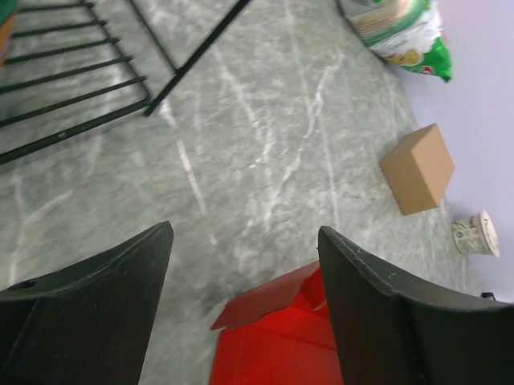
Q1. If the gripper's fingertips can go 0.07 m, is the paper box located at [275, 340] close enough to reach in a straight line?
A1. no

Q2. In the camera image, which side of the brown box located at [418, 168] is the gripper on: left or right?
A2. left

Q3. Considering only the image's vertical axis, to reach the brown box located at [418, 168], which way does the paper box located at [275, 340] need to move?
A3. up

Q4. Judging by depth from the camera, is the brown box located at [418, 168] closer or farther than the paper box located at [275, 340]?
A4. farther

